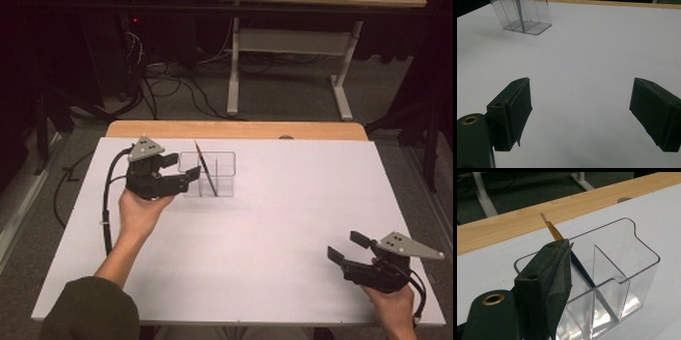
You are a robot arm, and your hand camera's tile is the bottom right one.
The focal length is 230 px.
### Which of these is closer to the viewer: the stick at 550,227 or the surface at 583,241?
The stick at 550,227.

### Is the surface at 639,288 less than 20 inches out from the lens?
Yes.

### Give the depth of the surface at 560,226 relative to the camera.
39.9 centimetres.

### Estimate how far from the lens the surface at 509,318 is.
6.4 centimetres.

